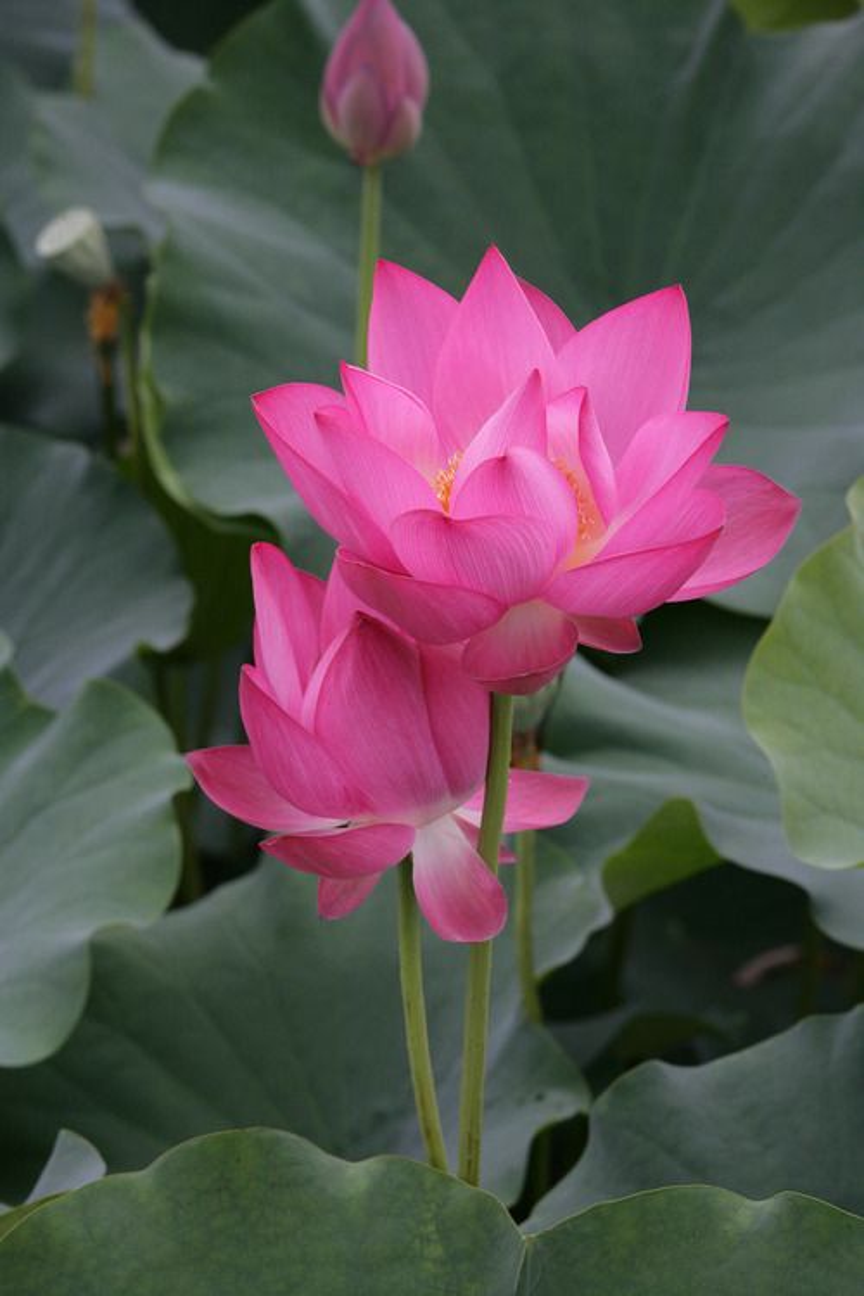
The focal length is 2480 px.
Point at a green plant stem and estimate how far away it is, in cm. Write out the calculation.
Location: (484, 949)
Edge pixels: (467, 1181), (501, 693)
Span in pixels = √((501 - 467)² + (1181 - 693)²) = 489 px
Physical span ≈ 18.9 cm
Depth = focal length × physical span / span in pixels = 2480 × 18.9 / 489 = 95.9 cm
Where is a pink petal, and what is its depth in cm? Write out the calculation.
Location: (382, 721)
Edge pixels: (355, 617), (410, 821)
Span in pixels = √((410 - 355)² + (821 - 617)²) = 211 px
Physical span ≈ 7.6 cm
Depth = focal length × physical span / span in pixels = 2480 × 7.6 / 211 = 89.3 cm
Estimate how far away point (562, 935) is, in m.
1.318
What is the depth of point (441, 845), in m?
0.928
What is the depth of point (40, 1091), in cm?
130.0
